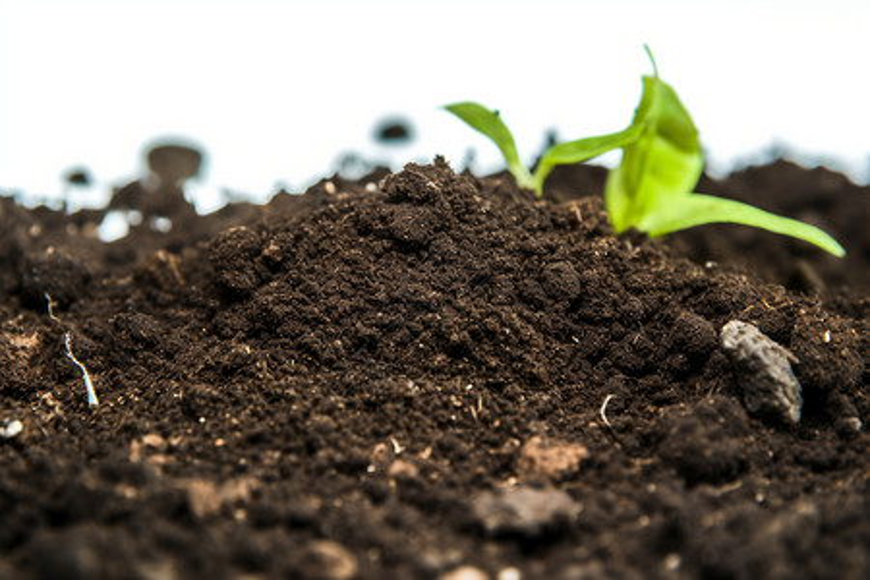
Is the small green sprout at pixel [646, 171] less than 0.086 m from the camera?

no

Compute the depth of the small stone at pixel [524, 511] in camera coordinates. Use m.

0.133 m

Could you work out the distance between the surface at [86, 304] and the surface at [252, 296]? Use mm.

35 mm

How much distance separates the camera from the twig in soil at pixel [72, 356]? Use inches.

6.8 in

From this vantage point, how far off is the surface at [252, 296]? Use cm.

17.5 cm

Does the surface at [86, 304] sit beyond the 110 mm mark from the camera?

yes

